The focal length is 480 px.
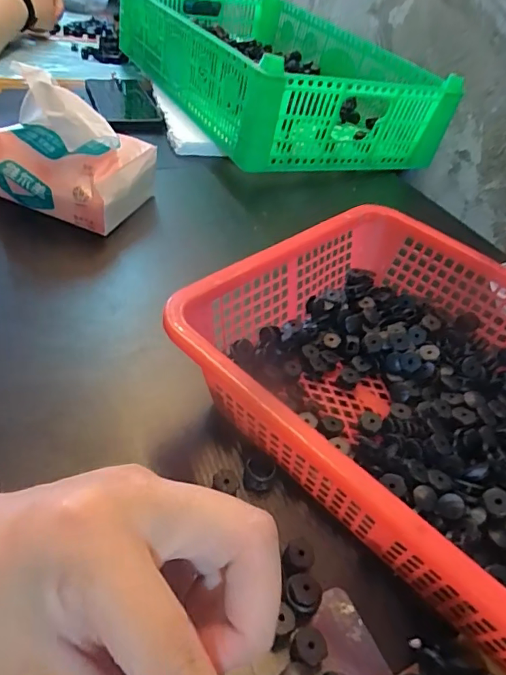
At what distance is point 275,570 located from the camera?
13.9 centimetres

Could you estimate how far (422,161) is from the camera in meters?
0.636

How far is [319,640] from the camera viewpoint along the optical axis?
0.209 metres

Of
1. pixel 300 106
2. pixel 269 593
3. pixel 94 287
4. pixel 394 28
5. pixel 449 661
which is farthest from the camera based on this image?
pixel 394 28

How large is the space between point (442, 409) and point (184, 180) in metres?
0.360

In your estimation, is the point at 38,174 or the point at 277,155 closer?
the point at 38,174

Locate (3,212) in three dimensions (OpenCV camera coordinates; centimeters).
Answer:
(-22.4, -11.2, 41.2)

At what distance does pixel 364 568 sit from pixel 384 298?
19.1 centimetres

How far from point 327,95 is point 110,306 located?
331mm

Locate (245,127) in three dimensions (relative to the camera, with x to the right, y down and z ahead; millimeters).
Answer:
(-9, -223, 500)

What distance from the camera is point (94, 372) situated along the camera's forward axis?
0.302 m

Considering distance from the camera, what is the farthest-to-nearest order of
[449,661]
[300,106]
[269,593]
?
1. [300,106]
2. [449,661]
3. [269,593]

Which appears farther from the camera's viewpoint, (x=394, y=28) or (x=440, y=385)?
(x=394, y=28)

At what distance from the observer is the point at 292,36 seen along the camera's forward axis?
82.8cm

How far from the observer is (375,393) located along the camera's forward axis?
1.074ft

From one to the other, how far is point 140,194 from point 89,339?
0.183 m

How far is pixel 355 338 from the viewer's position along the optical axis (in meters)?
0.340

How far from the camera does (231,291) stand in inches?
11.09

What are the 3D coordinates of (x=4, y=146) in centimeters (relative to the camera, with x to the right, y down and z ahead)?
(-21.8, -16.7, 40.1)

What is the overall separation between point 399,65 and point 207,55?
27.7 centimetres

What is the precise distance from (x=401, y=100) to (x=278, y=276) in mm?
365

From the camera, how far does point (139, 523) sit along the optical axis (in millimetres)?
143

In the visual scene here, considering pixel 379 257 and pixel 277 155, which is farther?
pixel 277 155
